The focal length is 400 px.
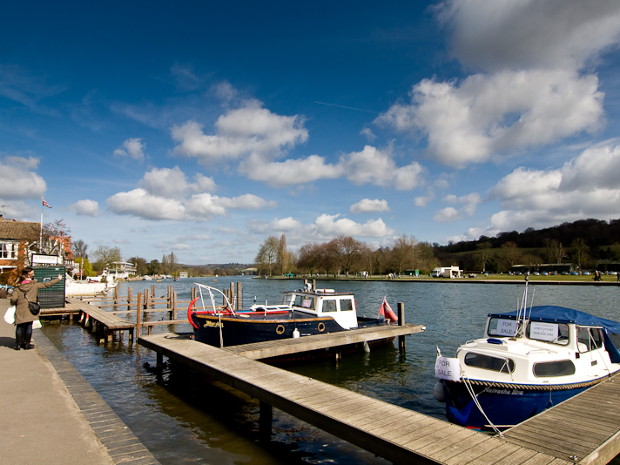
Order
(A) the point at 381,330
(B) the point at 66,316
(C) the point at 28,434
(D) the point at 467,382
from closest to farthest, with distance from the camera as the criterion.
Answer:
(C) the point at 28,434 → (D) the point at 467,382 → (A) the point at 381,330 → (B) the point at 66,316

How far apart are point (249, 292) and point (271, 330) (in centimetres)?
5333

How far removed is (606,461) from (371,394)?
7800 mm

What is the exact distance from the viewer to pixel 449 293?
57960 mm

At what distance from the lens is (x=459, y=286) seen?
75379 millimetres

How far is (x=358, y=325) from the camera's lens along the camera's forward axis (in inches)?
780

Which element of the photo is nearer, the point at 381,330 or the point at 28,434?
the point at 28,434

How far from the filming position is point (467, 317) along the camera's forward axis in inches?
1257

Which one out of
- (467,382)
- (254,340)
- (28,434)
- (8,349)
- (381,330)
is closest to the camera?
(28,434)

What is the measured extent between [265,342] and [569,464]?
34.2 ft

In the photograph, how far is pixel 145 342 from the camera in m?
14.9

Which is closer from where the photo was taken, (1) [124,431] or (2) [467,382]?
(1) [124,431]

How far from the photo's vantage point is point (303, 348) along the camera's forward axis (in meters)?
14.7

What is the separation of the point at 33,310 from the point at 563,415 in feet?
42.6

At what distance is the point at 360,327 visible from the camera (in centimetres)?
1956

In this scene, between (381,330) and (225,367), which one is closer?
(225,367)

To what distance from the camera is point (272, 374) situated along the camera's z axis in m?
9.82

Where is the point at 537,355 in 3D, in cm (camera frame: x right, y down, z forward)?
(545, 296, 964)

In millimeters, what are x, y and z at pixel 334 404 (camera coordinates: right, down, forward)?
(477, 3335, 7665)

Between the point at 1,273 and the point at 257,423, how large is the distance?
46.4 metres

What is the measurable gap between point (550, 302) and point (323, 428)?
42.5 metres

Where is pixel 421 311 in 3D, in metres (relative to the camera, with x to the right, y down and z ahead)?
(10.20, 7.28, 36.72)

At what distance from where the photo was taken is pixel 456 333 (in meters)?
24.4
